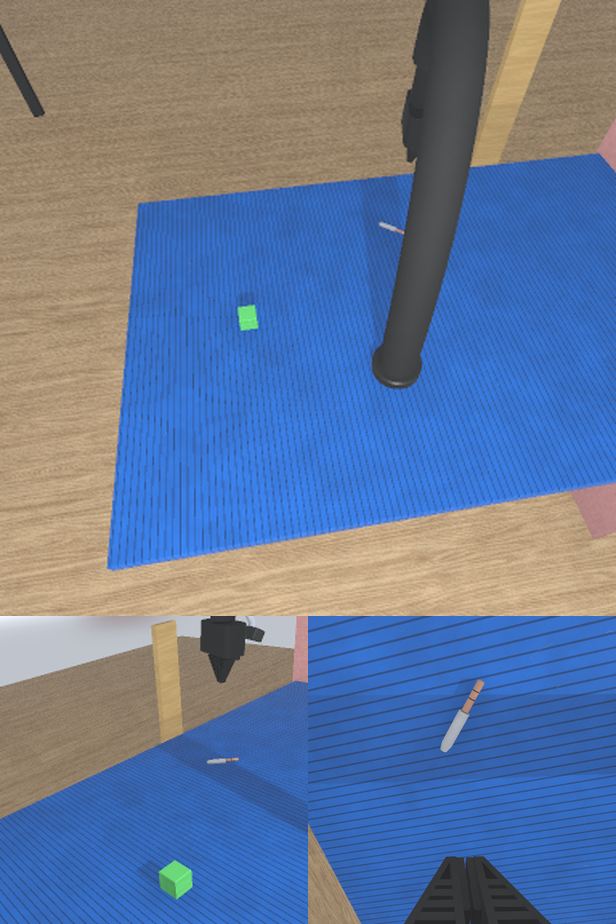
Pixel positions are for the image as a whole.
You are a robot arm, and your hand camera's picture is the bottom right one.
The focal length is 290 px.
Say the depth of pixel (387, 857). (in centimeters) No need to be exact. 34
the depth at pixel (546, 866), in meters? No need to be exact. 0.36
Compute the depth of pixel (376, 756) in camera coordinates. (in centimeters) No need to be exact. 28
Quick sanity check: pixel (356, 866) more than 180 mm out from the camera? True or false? true
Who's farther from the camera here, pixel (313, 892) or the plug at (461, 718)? pixel (313, 892)
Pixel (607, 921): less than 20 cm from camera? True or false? false
